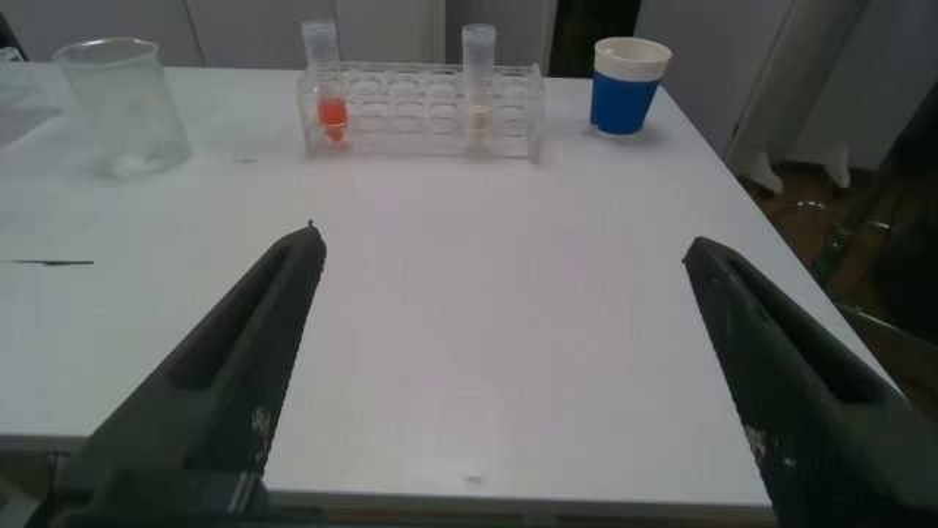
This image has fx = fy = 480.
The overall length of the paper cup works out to 100 mm.
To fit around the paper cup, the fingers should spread 62 mm.
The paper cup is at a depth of 470 mm.
